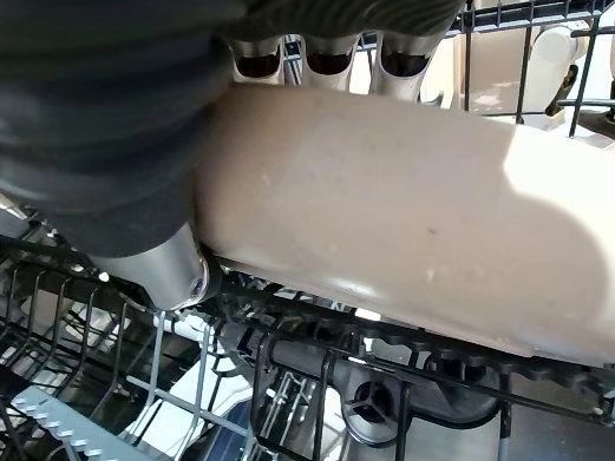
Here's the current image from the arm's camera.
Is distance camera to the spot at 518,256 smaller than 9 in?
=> Yes
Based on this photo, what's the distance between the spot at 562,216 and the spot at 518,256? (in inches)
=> 0.5 in or so.
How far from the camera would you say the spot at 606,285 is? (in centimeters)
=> Looks like 9.0 cm.
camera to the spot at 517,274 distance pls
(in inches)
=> Its depth is about 3.7 in.
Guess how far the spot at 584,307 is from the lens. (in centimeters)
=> I'd estimate 9.3 cm.
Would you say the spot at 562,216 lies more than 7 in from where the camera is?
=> No
